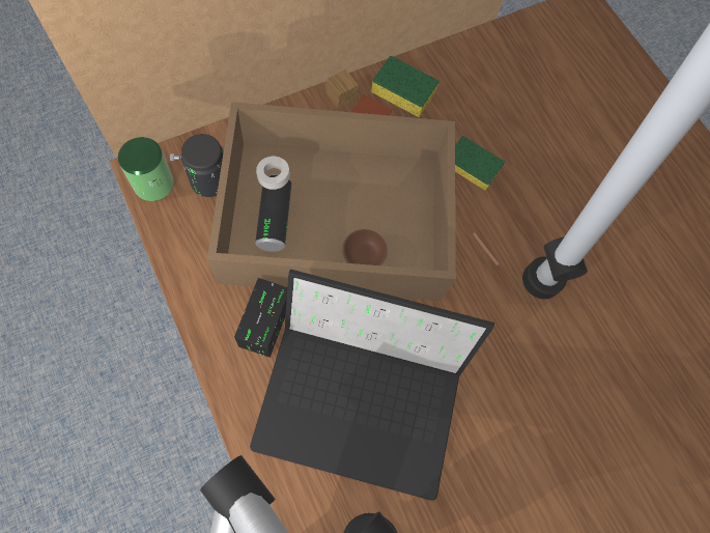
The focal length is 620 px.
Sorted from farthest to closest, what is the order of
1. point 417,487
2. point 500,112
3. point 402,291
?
point 500,112 > point 402,291 > point 417,487

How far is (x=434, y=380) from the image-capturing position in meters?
1.05

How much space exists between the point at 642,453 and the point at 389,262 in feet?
1.74

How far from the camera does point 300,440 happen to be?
999 millimetres

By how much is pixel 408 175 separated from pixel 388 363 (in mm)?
371

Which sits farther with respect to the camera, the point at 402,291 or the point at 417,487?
the point at 402,291

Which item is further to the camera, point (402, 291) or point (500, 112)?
point (500, 112)

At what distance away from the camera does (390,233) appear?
1147mm

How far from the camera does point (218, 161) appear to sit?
1057 millimetres

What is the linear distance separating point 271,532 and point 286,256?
50.7cm

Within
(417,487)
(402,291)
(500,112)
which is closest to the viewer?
(417,487)

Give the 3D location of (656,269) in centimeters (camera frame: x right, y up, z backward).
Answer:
(56.5, -0.4, -116.7)

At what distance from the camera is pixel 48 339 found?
1.95m

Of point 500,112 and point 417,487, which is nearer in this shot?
point 417,487

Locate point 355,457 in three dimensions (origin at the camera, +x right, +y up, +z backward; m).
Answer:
(0.000, -0.306, -0.997)

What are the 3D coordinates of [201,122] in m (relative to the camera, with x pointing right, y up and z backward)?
(-0.401, 0.375, -1.597)

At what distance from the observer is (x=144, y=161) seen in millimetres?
1041

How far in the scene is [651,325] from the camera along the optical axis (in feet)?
3.70

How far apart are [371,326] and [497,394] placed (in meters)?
0.26

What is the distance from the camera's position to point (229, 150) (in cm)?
104.9

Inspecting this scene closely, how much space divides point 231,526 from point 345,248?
0.51 meters

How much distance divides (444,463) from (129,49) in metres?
1.01

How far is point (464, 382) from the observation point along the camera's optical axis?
1.06m
